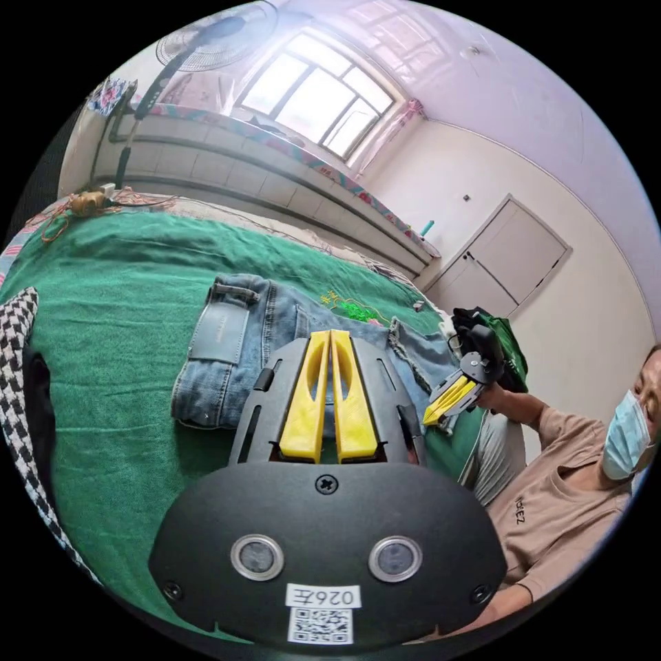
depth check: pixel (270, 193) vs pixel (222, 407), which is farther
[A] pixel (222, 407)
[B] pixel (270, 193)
B

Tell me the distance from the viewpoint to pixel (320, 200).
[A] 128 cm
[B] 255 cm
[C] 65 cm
A

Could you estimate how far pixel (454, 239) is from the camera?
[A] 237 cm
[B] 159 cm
A

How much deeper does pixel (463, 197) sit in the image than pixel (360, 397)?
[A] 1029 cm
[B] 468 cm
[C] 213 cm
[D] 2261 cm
C

